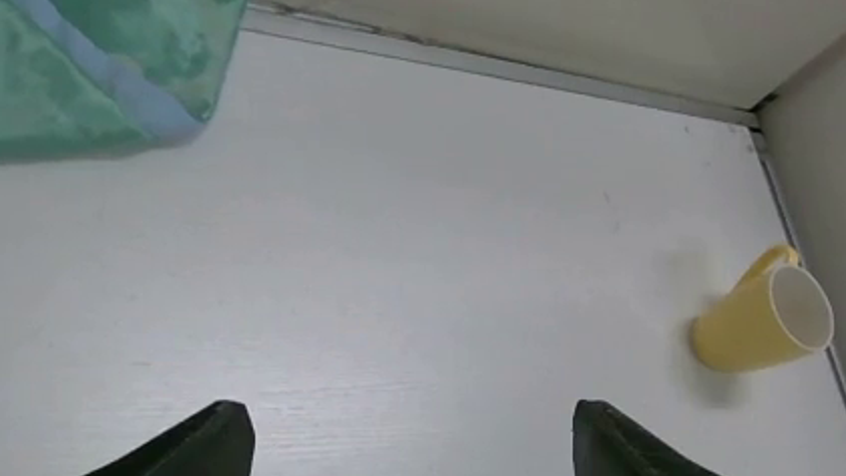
Before I go further, how long is the yellow cup at [774, 318]?
[A] 121 mm [B] 41 mm [C] 208 mm [D] 70 mm
[A]
check: width of the yellow cup at [774, 318] < 35 mm?
[A] No [B] Yes
[A]
The yellow cup at [774, 318] is how far from the camera?
[A] 655 mm [B] 361 mm [C] 199 mm
[A]
